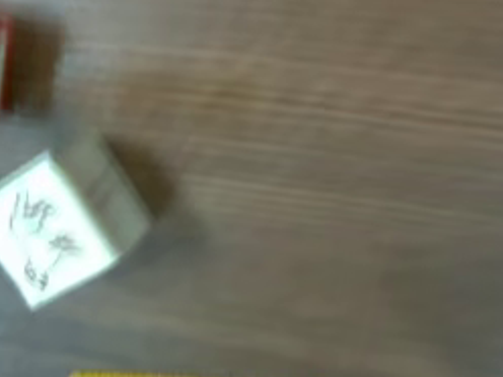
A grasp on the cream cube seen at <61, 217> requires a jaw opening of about 3.9 cm.
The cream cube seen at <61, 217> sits 15.7 cm from the camera.
